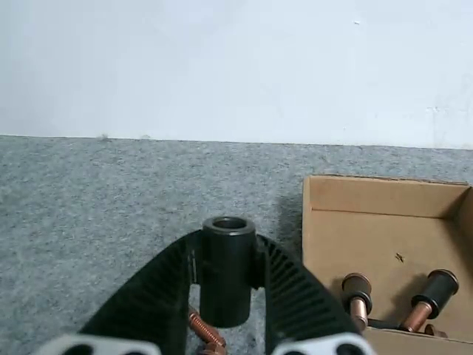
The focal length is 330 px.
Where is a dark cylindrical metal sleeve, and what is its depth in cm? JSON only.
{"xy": [229, 237], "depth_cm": 11.5}
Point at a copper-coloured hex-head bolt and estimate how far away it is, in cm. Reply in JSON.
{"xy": [355, 284], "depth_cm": 23.1}
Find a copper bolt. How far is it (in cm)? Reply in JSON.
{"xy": [205, 332], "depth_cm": 21.9}
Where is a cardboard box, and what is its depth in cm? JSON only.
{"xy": [393, 231], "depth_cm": 30.8}
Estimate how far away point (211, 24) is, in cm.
39.1
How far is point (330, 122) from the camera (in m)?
0.447
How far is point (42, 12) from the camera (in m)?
0.398
